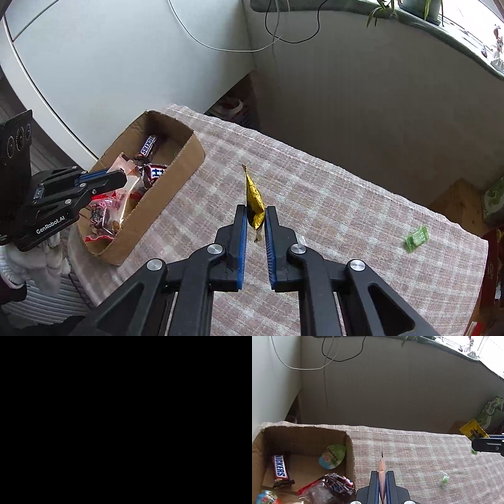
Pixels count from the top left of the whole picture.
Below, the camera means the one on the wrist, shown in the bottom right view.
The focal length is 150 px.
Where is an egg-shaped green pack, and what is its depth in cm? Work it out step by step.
Pixel: (333, 456)
Edges: (323, 468), (342, 444)
Span in the image = √((342 - 323)² + (468 - 444)²) = 31 px
Real span ≈ 5.2 cm
Depth = focal length · real span / span in the image = 150 · 5.2 / 31 = 25.2 cm
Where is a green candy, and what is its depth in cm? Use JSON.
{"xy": [444, 479], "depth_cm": 28.6}
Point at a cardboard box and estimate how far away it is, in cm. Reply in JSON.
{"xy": [351, 460], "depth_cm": 21.8}
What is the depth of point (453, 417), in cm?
90.6
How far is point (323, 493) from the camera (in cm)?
18.3
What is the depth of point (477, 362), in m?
0.625
